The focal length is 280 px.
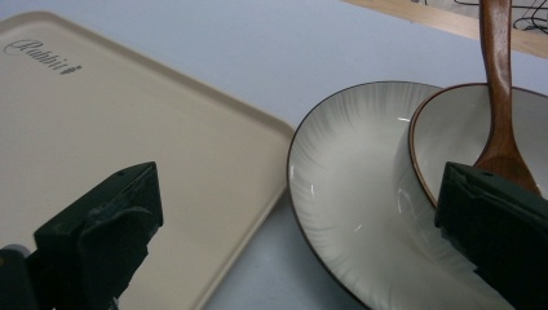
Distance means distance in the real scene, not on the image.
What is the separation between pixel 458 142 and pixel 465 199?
0.123m

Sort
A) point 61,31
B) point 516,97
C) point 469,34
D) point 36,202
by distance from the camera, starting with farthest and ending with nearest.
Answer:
1. point 469,34
2. point 61,31
3. point 36,202
4. point 516,97

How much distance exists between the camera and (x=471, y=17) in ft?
1.270

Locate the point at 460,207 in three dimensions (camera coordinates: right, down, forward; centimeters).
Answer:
(5.2, 1.5, 7.8)

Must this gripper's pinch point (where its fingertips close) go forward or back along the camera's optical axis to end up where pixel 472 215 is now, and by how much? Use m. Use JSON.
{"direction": "back", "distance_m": 0.038}

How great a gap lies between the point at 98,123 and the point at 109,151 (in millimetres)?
36

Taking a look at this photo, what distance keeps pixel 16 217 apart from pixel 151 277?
0.108 metres

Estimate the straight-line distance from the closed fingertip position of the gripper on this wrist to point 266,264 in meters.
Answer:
0.088

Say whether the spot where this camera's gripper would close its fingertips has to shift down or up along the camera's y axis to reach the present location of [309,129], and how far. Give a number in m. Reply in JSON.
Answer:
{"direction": "up", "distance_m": 0.025}

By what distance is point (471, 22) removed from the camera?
0.376m

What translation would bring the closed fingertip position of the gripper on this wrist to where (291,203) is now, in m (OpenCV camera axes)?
(0.001, 0.022, 0.050)

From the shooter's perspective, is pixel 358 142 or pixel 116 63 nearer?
pixel 358 142

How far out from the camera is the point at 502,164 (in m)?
0.149

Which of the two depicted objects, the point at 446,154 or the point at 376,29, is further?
the point at 376,29

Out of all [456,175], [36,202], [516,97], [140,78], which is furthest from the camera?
[140,78]

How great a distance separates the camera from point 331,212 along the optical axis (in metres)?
0.187

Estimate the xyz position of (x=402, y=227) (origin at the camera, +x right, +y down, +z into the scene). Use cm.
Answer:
(8.4, 4.8, 18.1)

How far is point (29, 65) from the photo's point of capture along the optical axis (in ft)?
0.927

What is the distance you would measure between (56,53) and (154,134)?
17.1cm

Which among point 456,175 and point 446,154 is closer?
point 456,175

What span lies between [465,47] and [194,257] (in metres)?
0.348

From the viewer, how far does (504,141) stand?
0.149 m

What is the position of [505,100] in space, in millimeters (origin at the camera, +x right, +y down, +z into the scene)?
(126, -30, 151)

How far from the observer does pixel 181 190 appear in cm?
20.2

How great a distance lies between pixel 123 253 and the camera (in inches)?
2.71

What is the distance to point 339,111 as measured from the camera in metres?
0.221

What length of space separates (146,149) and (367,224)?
0.572ft
